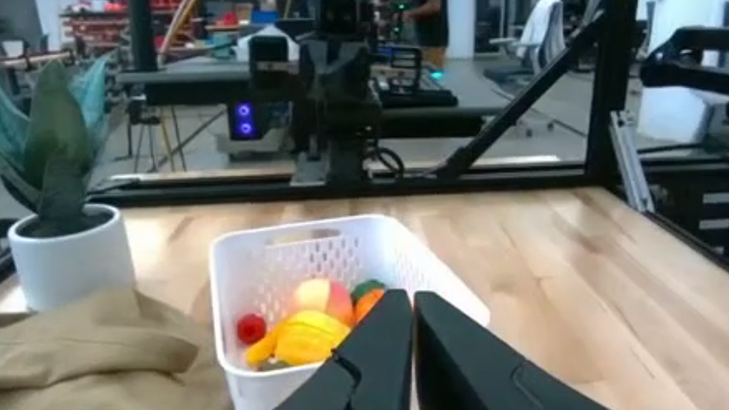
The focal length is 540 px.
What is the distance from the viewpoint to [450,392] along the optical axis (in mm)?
74

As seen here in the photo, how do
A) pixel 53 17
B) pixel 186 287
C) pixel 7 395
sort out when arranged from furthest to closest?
pixel 53 17
pixel 186 287
pixel 7 395

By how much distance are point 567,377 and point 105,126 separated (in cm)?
43.9

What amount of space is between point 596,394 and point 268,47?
452mm

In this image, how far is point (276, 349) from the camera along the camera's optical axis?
1.218 feet

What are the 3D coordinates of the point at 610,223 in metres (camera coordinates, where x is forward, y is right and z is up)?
(0.642, 0.293, -0.022)

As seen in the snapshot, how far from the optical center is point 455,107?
1052 mm

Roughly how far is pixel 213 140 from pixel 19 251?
121.71 inches

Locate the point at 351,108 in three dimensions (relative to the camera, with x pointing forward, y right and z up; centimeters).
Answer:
(72.8, -1.8, 12.9)

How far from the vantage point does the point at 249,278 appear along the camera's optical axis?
434 mm

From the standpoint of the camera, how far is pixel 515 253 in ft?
1.880

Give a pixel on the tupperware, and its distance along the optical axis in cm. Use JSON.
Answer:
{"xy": [299, 236], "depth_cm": 44.2}

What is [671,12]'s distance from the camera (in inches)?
125.17

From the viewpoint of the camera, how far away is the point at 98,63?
1.648ft

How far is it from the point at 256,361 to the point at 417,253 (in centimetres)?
13.9

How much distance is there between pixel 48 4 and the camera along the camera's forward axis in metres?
4.143

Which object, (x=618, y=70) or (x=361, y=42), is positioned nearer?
(x=361, y=42)

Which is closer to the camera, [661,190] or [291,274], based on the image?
[291,274]
